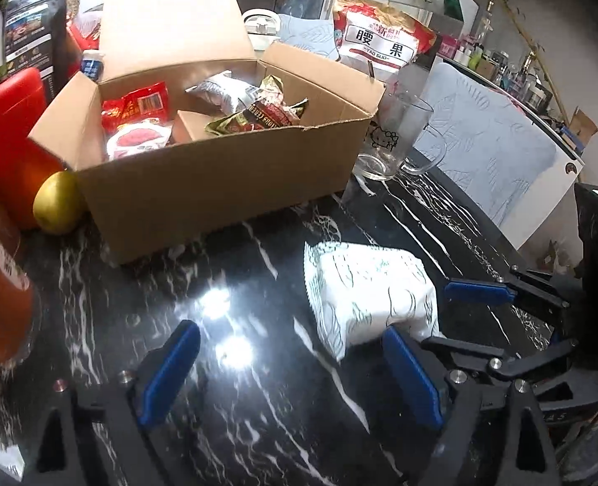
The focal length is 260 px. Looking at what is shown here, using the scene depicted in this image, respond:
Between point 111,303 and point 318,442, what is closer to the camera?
point 318,442

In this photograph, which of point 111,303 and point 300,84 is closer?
point 111,303

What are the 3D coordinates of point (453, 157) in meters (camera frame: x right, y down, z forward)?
(0.433, -0.244, 0.592)

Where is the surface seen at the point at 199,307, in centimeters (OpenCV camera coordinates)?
(-6.5, 4.2, 15.4)

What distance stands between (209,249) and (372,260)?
4.63 inches

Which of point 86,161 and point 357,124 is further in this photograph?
point 357,124

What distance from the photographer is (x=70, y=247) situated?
0.153 m

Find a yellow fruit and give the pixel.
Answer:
(58, 208)

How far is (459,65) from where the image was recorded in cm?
110.1

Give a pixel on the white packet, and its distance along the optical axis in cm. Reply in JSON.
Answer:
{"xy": [367, 294], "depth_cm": 13.5}

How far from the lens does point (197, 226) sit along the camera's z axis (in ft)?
0.590

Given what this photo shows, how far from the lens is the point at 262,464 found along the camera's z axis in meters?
0.099

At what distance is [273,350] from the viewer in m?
0.147

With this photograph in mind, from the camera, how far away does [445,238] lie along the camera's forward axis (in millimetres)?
258

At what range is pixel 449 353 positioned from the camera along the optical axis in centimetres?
11.6

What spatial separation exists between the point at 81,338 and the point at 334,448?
0.578 ft

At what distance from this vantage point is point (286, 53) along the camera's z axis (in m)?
0.273

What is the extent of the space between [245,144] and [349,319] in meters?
0.117

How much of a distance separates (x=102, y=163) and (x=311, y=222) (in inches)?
6.73
